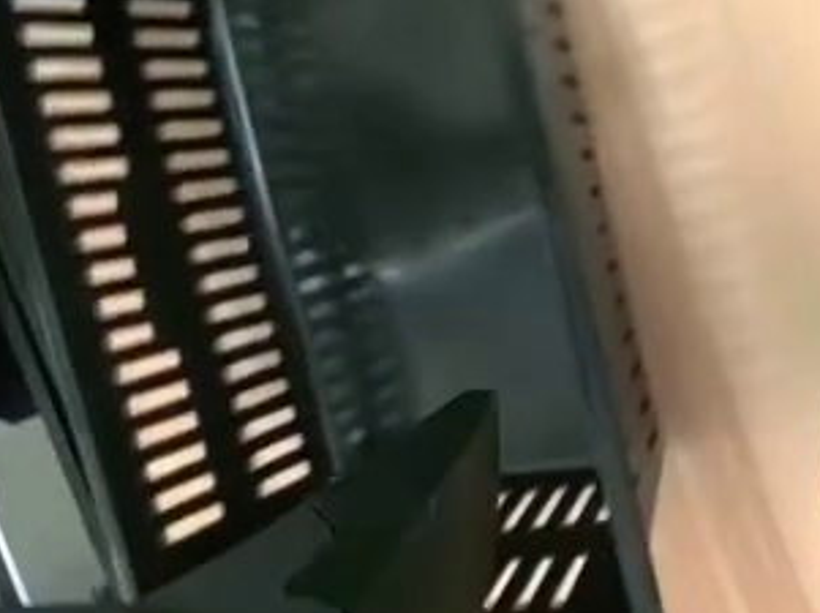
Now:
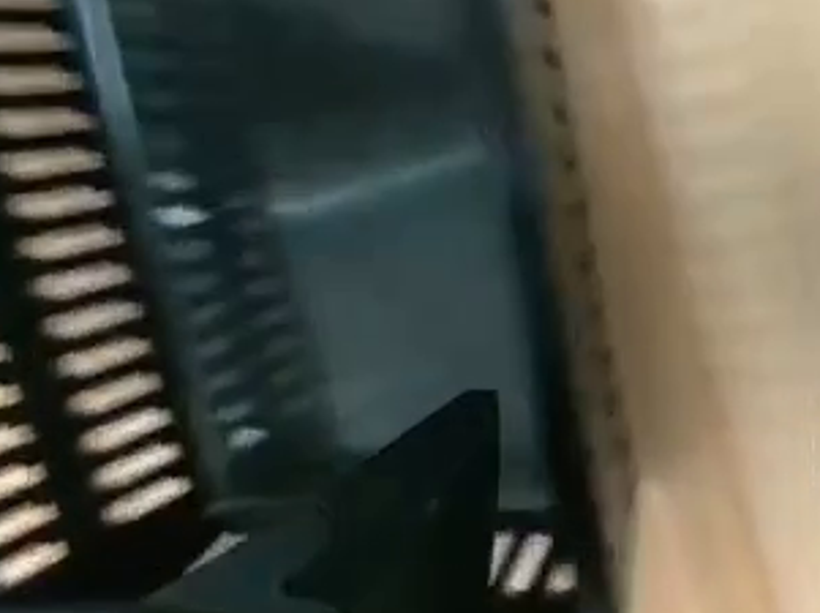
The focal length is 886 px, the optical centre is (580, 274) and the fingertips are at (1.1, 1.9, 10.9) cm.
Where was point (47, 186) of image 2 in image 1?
[217, 239]
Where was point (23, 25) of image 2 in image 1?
[192, 120]
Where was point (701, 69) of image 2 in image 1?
[690, 121]
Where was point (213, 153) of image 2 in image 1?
[323, 207]
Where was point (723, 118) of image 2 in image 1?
[708, 159]
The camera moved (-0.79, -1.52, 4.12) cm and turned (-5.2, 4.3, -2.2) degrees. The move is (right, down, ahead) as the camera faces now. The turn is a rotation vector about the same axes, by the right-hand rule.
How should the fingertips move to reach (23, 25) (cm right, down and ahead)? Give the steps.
Same point in image 1: (192, 120)
Lens distortion: small
With the camera's turn undone = (192, 120) rotated by (5.2, -4.3, 2.2) degrees = (109, 11)
Parallax in x = 109 - 23 = 86 px
Pixels from centre = 109 - 580 = -471 px
Depth = (focal length * move right - pixels from centre * move ahead) / parallax = (886 * (-0.79) - (-471) * 4.12) / 86 = (-699.94 - (-1940.52)) / 86 = 1240.58 / 86 = 14.4 cm
Right of the camera: about -9.2 cm
Down from the camera: about -4.1 cm
From the fingertips = (right, down, depth) - fingertips = (-9.2, -4.1, 14.4) - (1.1, 1.9, 10.9) = (-10.3, -6.0, 3.5) cm
Would closing now pinch that exact spot? no
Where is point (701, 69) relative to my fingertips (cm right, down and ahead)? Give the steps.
Same point in image 1: (690, 121)
Lens distortion: small
With the camera's turn undone = (690, 121) rotated by (5.2, -4.3, 2.2) degrees = (632, 41)
Parallax in x = 632 - 701 = -69 px
Pixels from centre = 632 - 580 = 52 px
Depth = (focal length * move right - pixels from centre * move ahead) / parallax = (886 * (-0.79) - 52 * 4.12) / (-69) = (-699.94 - 214.24) / (-69) = -914.18 / (-69) = 13.2 cm
Right of the camera = (x - centre x) * depth / focal length = (701 - 580) * 13.2 / 886 = 1.8 cm
Down from the camera = (y - centre y) * depth / focal length = (69 - 274) * 13.2 / 886 = -3.1 cm
From the fingertips = (right, down, depth) - fingertips = (1.8, -3.1, 13.2) - (1.1, 1.9, 10.9) = (0.7, -5.0, 2.3) cm
Would closing now pinch that exact spot? no
